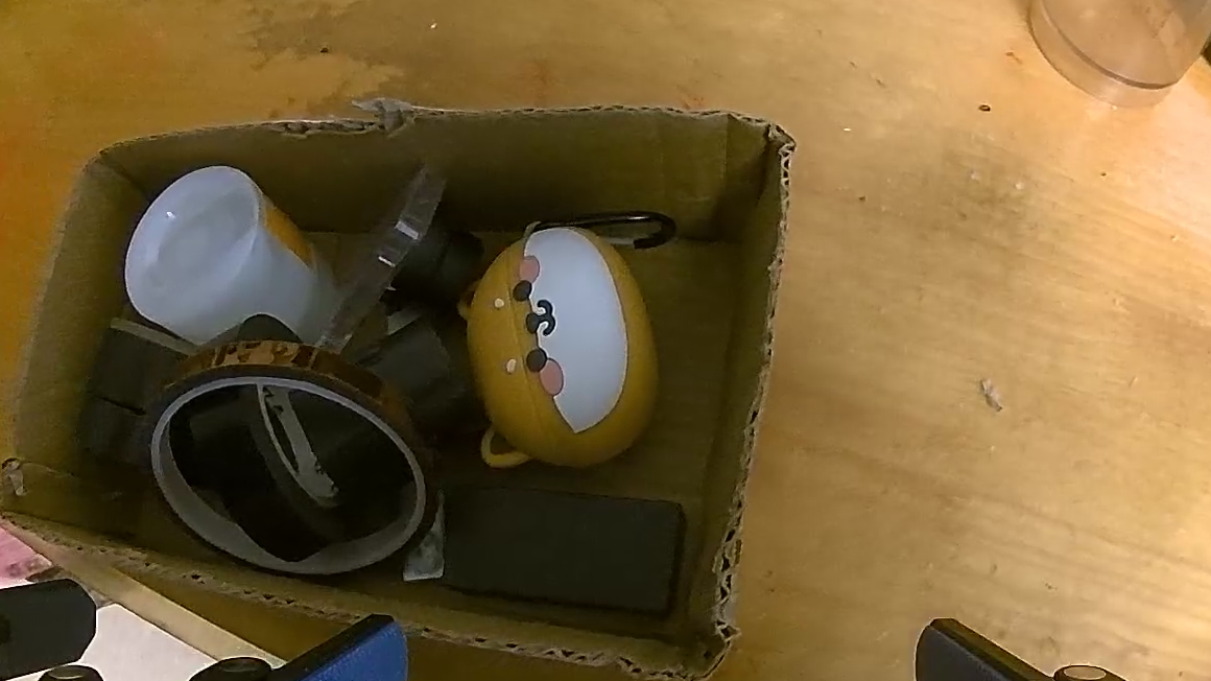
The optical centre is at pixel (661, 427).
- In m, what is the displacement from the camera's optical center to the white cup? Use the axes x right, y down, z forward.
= (-0.134, -0.055, 0.204)
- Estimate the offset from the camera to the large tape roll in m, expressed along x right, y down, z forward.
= (-0.101, 0.006, 0.195)
